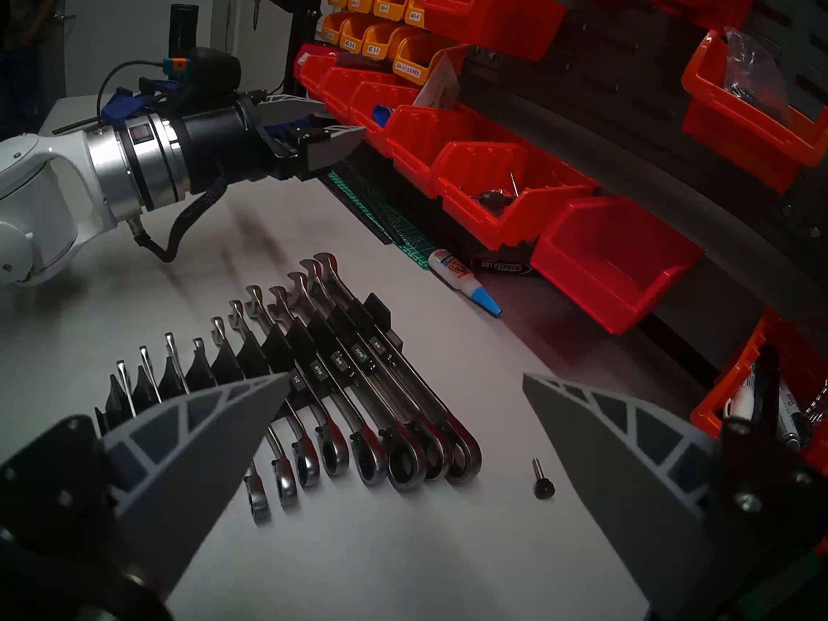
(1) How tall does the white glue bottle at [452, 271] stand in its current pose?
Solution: 0.023 meters
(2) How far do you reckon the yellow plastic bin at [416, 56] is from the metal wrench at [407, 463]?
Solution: 0.583 meters
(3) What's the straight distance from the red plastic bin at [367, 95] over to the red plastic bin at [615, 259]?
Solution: 0.382 meters
